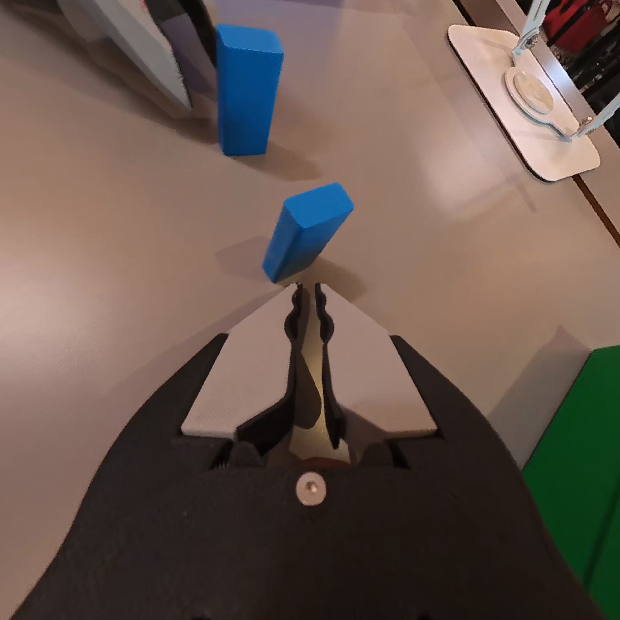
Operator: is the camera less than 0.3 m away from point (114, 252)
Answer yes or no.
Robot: yes
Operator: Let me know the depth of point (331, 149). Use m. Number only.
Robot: 0.203
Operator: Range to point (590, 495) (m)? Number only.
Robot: 0.136
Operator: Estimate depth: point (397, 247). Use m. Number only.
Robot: 0.197
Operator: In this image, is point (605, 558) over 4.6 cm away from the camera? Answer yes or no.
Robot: yes
